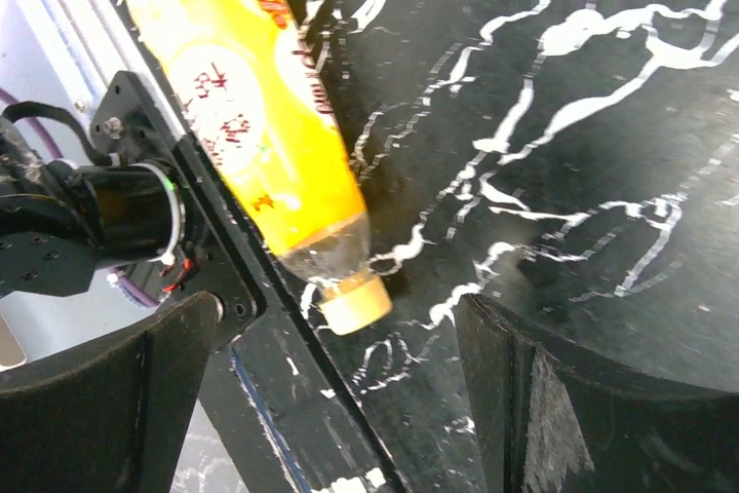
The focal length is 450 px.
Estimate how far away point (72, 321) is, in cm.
42.4
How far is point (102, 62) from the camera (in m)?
0.327
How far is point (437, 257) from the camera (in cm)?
20.5
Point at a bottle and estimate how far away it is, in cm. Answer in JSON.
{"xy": [226, 46], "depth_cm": 17.6}
